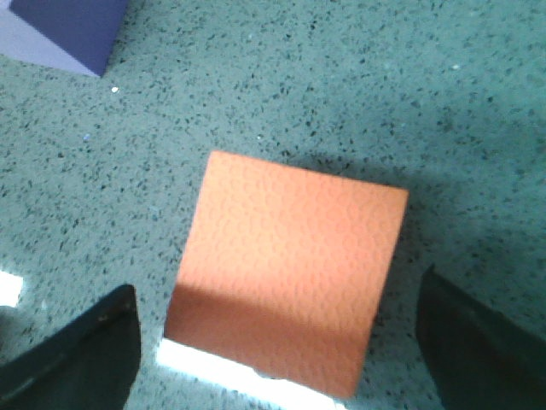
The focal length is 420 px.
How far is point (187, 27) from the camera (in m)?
0.211
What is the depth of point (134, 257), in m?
0.195
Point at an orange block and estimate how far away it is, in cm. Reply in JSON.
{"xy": [288, 251], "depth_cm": 11.9}
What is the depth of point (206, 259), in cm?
12.4
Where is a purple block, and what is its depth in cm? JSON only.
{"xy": [65, 34], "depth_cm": 18.3}
